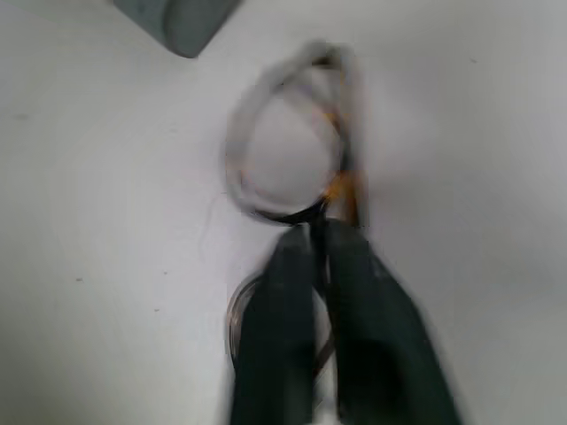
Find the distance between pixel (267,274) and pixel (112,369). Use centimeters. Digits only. 9.1
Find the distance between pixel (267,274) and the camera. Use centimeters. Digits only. 7.6
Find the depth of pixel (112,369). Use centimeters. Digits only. 12.8
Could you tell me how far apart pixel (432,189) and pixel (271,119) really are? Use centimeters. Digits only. 6.1
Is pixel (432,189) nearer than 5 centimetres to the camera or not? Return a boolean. false
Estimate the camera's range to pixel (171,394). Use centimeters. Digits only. 12.3
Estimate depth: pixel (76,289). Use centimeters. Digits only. 13.5
